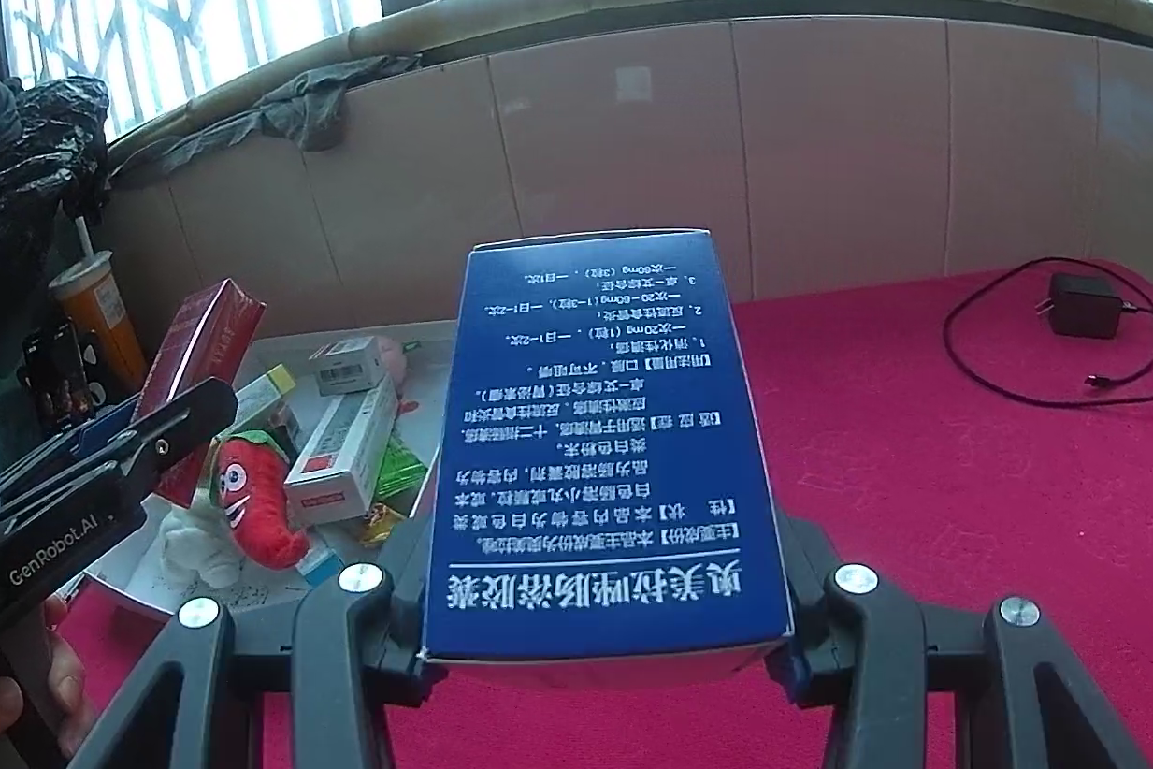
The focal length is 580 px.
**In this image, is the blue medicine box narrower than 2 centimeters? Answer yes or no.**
No.

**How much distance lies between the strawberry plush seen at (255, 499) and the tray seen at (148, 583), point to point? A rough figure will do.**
17 centimeters.

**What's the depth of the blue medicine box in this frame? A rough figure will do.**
8 centimeters.

